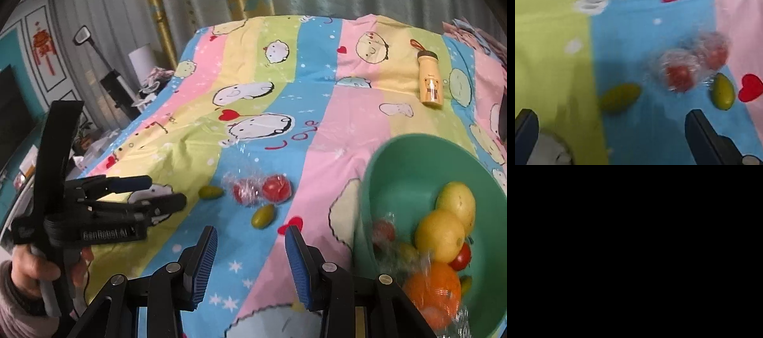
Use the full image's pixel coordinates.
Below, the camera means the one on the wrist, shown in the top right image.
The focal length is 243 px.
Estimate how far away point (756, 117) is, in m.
0.173
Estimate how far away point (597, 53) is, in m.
0.194
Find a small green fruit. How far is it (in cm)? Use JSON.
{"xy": [620, 97], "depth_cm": 17.3}
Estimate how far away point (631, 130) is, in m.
0.168
